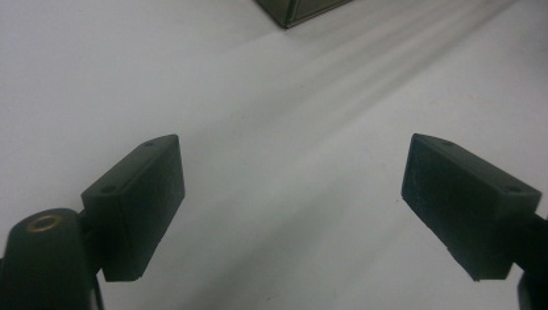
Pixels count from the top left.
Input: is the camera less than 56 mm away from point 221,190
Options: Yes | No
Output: No
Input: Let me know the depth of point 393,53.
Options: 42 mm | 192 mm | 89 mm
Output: 192 mm
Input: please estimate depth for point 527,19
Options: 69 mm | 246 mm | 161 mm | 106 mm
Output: 246 mm
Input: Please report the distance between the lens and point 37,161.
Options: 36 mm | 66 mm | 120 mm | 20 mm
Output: 120 mm
